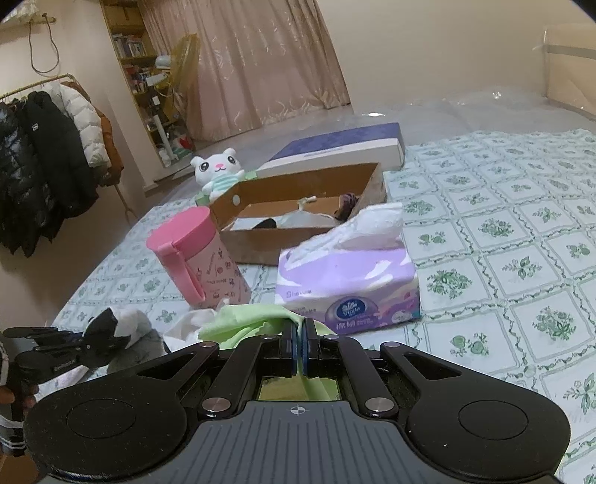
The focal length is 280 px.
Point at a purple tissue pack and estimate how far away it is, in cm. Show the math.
Pixel: (350, 283)
Edges: (274, 289), (411, 259)
Size in the image = sqrt((411 - 274)^2 + (289 - 259)^2) = 140 px
True size ≈ 13.2 cm
Distance from the camera = focal length * true size / size in the image = 280 * 13.2 / 140 = 26.4 cm
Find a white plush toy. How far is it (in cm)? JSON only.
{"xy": [218, 171], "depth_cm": 66.0}
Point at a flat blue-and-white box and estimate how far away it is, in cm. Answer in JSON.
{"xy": [343, 148], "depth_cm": 60.5}
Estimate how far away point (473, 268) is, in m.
0.280
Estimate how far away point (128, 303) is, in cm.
46.6
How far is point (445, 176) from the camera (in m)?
0.471
